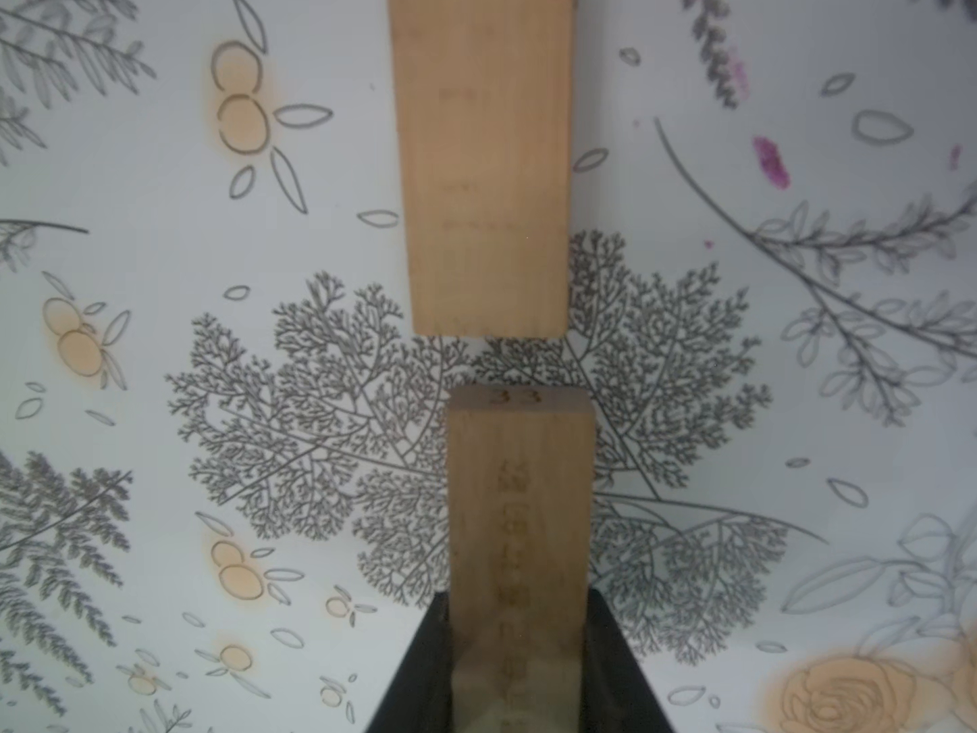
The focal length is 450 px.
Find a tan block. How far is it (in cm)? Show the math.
Pixel: (518, 494)
Endpoints: (450, 571), (588, 571)
Span in pixels = 588 - 450 = 138 px
Physical span ~ 2.4 cm
Distance = focal length * physical span / span in pixels = 450 * 2.4 / 138 = 7.8 cm
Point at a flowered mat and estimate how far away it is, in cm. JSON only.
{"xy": [136, 264], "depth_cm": 9.2}
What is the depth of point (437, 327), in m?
0.073
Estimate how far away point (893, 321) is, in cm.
7.8
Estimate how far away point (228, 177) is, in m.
0.085
